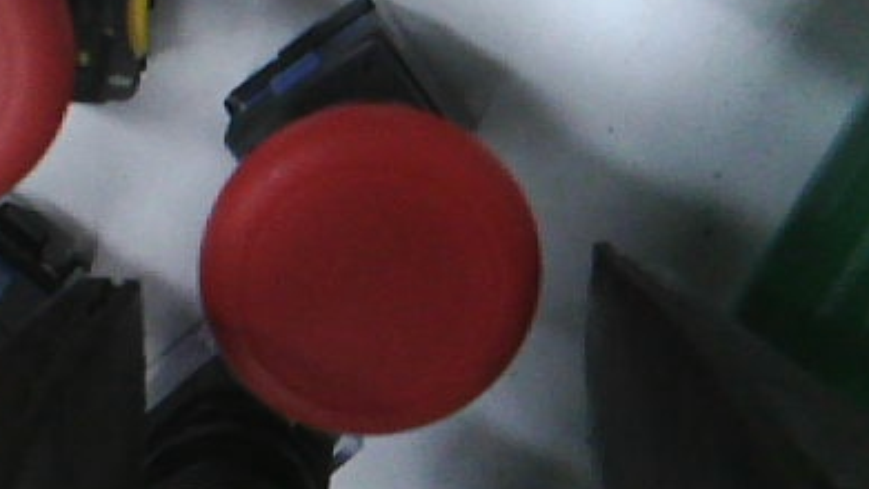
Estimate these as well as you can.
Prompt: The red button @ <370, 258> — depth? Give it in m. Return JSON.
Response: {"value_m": 0.12}

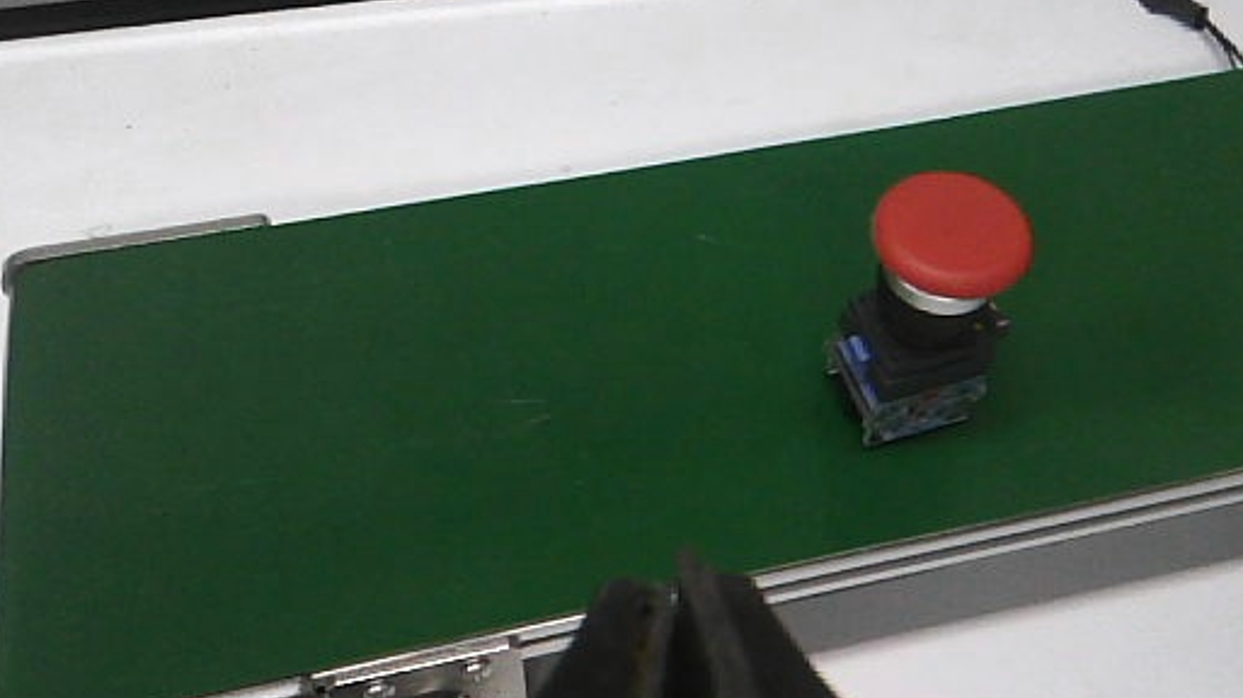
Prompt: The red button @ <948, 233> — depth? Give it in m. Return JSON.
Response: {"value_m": 0.28}

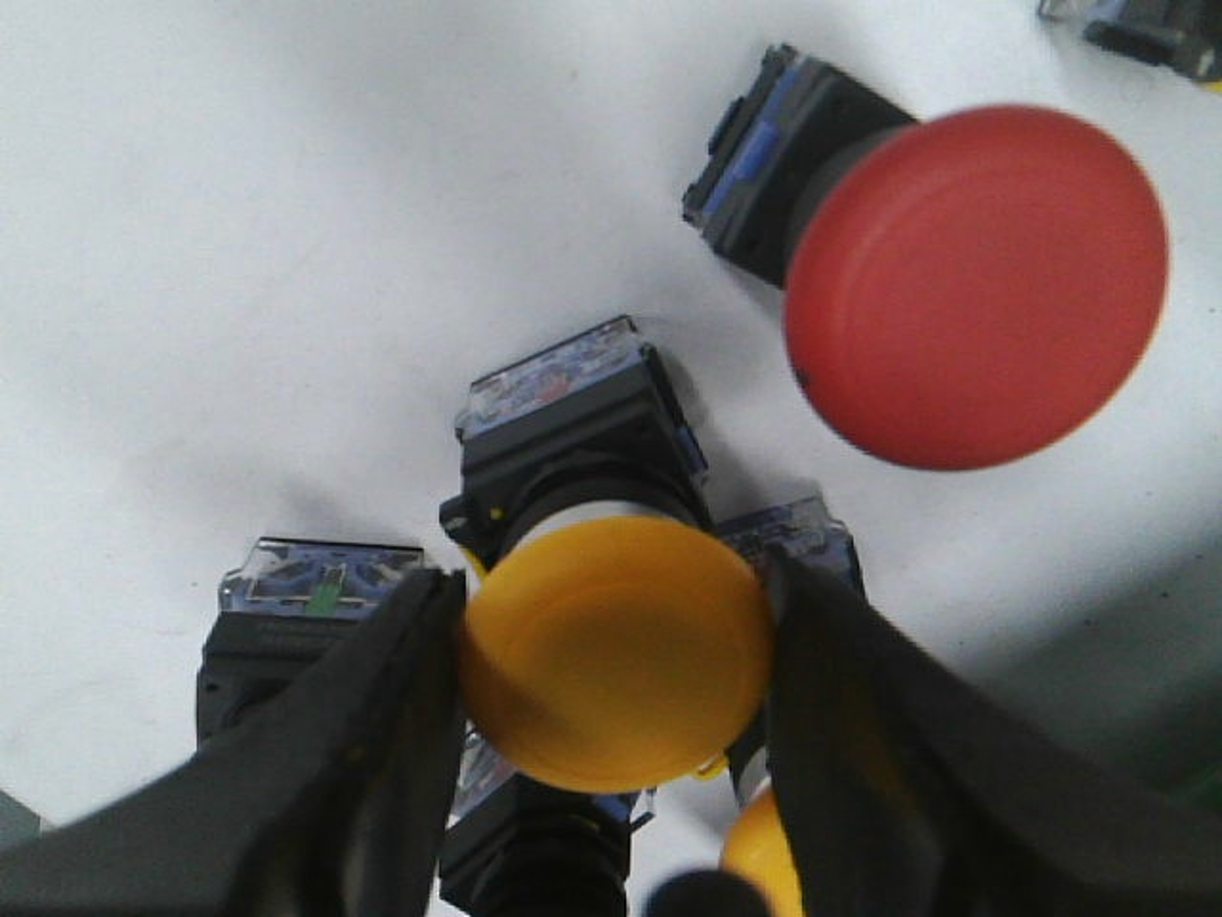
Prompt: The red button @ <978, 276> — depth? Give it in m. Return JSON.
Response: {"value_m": 0.09}

